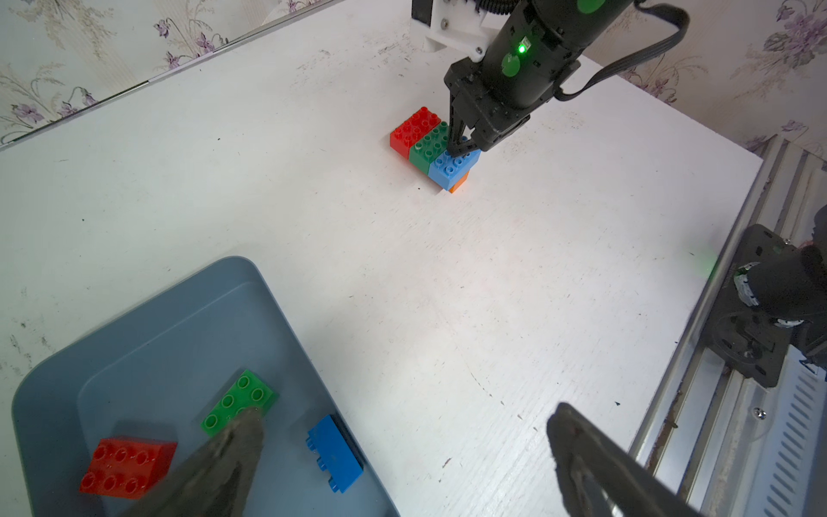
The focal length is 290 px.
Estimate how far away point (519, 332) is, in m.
0.302
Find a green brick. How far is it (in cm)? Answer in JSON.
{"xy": [248, 393], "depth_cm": 24.0}
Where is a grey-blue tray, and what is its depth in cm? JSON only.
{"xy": [139, 381], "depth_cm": 25.9}
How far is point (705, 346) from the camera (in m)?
0.312
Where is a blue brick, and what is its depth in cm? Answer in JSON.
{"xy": [337, 460], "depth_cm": 21.6}
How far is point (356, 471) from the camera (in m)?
0.215
